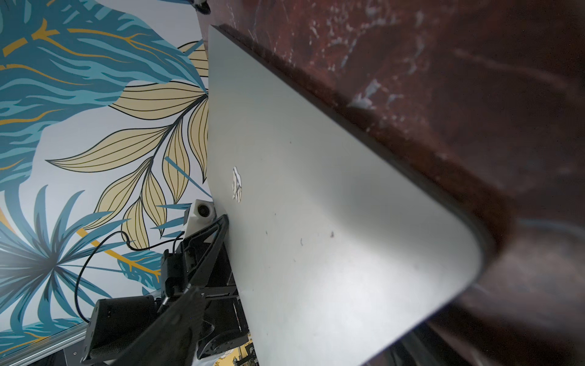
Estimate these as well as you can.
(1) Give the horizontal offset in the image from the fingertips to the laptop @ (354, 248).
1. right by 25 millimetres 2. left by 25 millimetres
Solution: 1
